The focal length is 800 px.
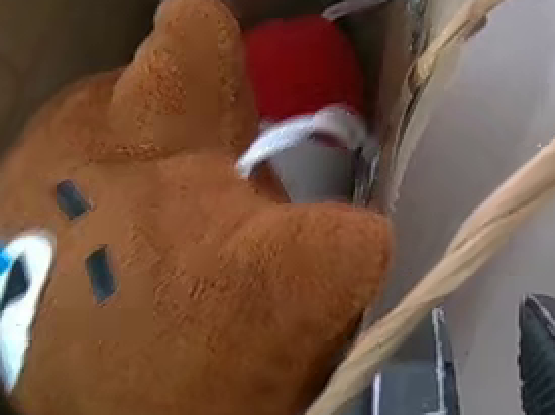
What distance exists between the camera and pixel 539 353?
0.078 metres

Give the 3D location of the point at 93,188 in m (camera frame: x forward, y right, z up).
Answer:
(0.151, -0.033, 0.003)

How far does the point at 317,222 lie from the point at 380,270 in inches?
0.61

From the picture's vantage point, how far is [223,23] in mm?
155

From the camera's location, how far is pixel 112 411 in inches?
5.38

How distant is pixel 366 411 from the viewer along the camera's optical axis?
0.227 ft

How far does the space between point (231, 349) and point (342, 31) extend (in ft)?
0.277

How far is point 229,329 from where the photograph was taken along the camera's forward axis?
0.408 feet

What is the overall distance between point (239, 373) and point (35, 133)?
0.255 ft

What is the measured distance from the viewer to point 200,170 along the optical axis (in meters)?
0.143

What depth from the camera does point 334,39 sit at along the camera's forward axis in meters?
0.172

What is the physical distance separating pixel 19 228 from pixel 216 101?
1.79 inches

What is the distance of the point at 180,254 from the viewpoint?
5.18 inches

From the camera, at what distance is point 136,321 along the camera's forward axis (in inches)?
5.27

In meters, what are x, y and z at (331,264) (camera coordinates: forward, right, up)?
(0.113, 0.008, -0.008)

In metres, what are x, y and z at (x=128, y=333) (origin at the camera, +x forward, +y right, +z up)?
(0.135, -0.024, -0.021)

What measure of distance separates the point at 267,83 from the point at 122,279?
0.171 ft
